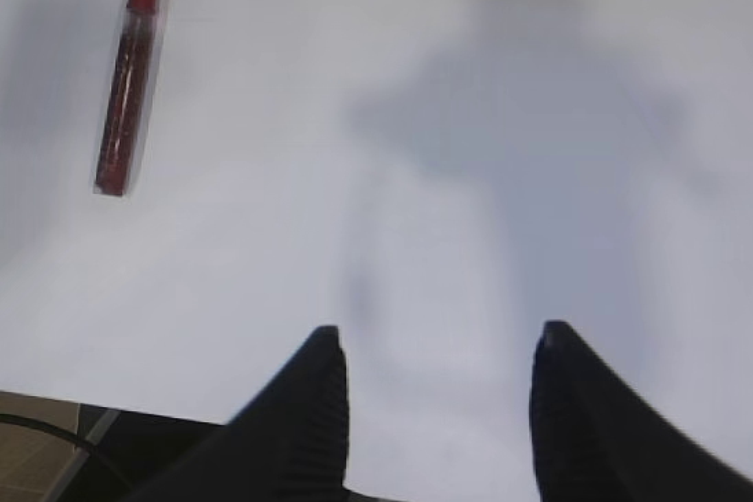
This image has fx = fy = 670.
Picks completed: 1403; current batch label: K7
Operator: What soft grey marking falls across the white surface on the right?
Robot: A shadow
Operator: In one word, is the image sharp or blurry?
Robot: Blurry
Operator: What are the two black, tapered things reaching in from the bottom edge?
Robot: Gripper fingers
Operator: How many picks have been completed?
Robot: 1403 picks
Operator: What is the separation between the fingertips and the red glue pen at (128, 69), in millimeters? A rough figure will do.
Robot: 298
